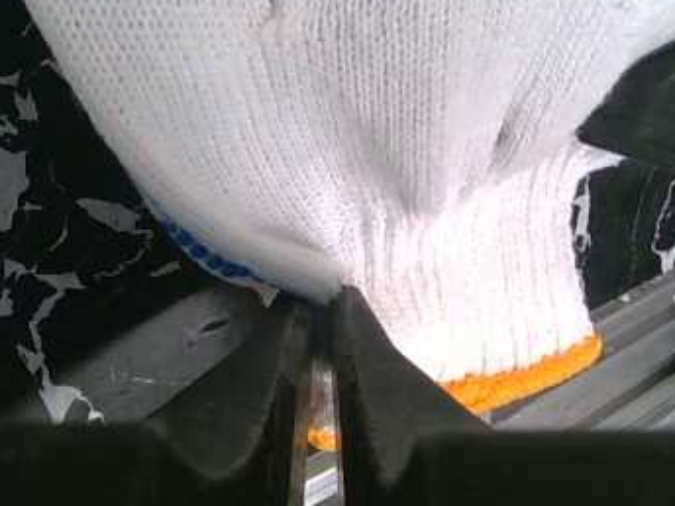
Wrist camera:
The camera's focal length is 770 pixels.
**Question:** Work out how far the spot at pixel (x=61, y=334) is from the camera's viewpoint. Round it. Tell me briefly.
**Answer:** Somewhere near 14 centimetres.

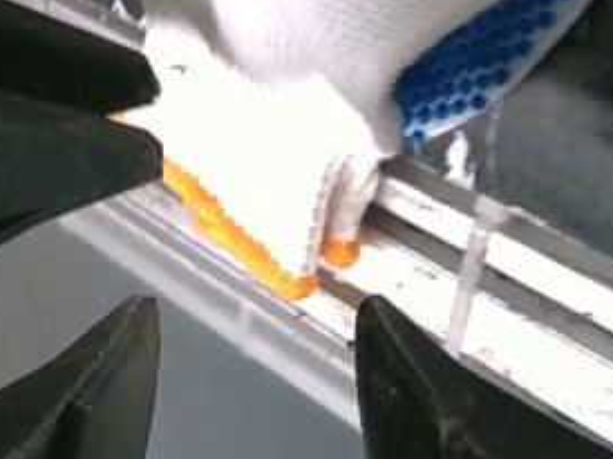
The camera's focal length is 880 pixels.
**Question:** Work out how far the spot at pixel (x=415, y=195) is from the camera's viewpoint. Round it. Tell me briefly.
**Answer:** Somewhere near 21 centimetres.

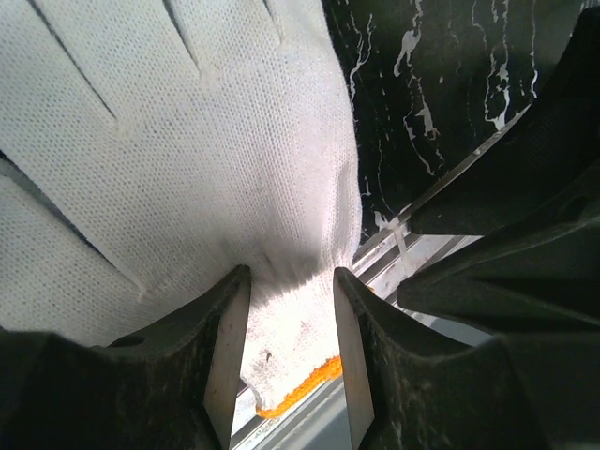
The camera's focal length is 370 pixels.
**Question:** Work out how far the spot at pixel (x=169, y=37) is from the camera's viewpoint. Round it. Tell me briefly.
**Answer:** Somewhere near 10 centimetres.

